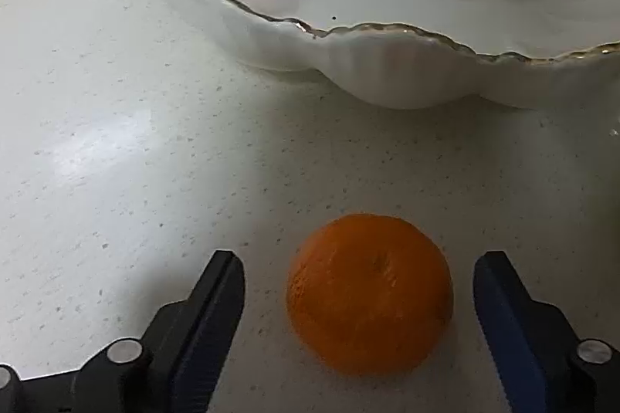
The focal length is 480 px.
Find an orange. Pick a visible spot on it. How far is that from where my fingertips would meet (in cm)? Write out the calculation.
Where the fingertips would meet: at (358, 261), depth ≈ 13.1 cm
Orange: at (370, 291), depth ≈ 11.0 cm
Forward = object depth - fingertip depth = 11.0 - 13.1 = -2.1 cm
Right of the fingertips ≈ 0.3 cm
Down from the fingertips ≈ 0.2 cm
Total distance = √(forward² + right² + down²) = √((-2.1)² + 0.3² + 0.2²) = 2.1 cm
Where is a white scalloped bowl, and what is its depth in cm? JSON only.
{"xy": [404, 30], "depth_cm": 10.9}
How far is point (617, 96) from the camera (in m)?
0.20
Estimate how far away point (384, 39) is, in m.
0.11
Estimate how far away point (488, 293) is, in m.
0.10
